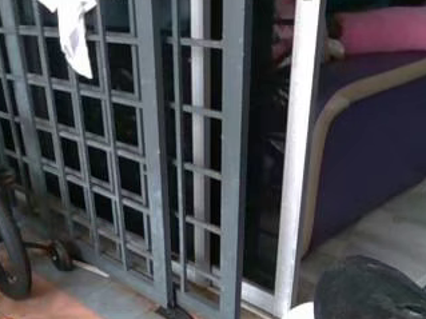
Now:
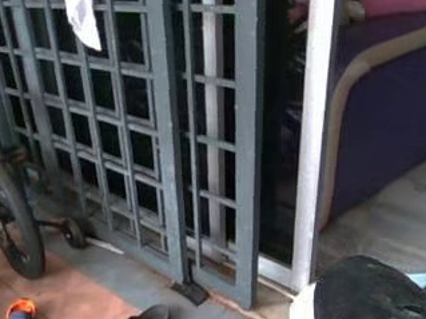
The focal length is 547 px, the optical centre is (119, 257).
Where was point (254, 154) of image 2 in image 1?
[239, 182]
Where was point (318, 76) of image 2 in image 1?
[300, 110]
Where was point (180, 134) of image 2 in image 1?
[168, 161]
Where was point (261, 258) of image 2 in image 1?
[244, 283]
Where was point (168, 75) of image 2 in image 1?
[157, 104]
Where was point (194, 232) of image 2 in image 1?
[179, 257]
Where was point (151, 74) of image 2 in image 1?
[140, 102]
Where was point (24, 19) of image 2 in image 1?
[17, 45]
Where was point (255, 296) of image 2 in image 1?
out of view
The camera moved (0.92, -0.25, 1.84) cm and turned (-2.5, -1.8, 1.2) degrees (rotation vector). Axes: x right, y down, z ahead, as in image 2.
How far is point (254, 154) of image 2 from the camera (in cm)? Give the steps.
In image 1: (239, 182)
Lens distortion: small
Without the rotation = (239, 182) rotated by (2.5, 1.8, -1.2) degrees = (256, 154)
Parallax in x = 256 - 254 = 2 px, too small to triangulate
Estimated depth ≈ 103.5 cm
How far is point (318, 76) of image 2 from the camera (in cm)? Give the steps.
In image 1: (300, 110)
Lens distortion: small
Without the rotation = (300, 110) rotated by (2.5, 1.8, -1.2) degrees = (318, 78)
Parallax in y = 78 - 76 = 2 px, too small to triangulate
Estimated depth ≈ 104.0 cm
